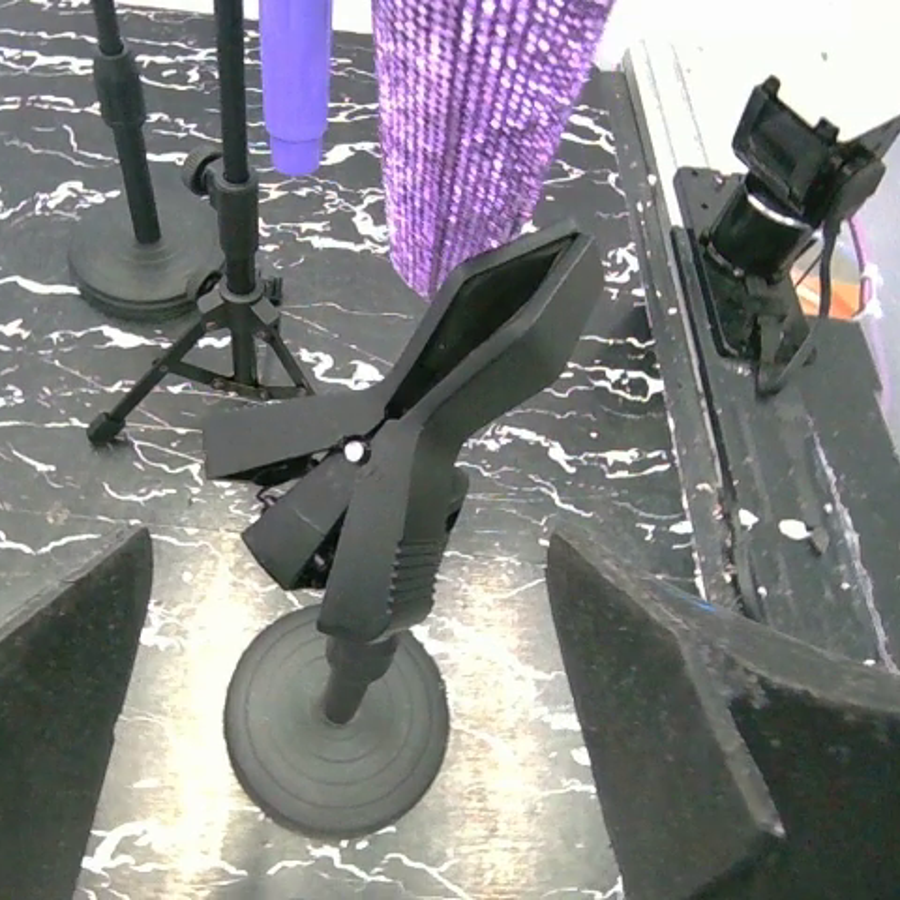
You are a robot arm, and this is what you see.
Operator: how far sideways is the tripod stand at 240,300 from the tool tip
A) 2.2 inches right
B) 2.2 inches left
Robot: B) 2.2 inches left
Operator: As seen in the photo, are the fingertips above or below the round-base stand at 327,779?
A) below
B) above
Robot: B) above
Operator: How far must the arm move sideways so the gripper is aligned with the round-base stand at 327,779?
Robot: 0.5 inches left
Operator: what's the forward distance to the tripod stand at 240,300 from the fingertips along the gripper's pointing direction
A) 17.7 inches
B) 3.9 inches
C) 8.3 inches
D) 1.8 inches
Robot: C) 8.3 inches
